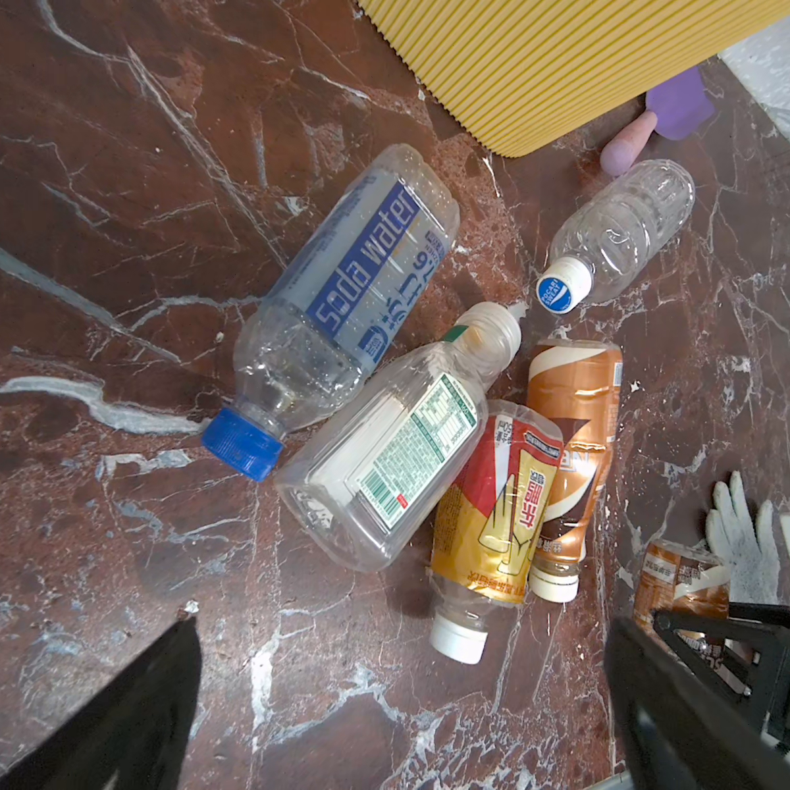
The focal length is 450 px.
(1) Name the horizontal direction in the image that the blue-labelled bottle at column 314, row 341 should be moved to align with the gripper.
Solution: Right
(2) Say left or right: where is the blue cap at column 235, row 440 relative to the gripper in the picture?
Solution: Left
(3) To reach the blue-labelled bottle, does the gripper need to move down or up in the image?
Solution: Up
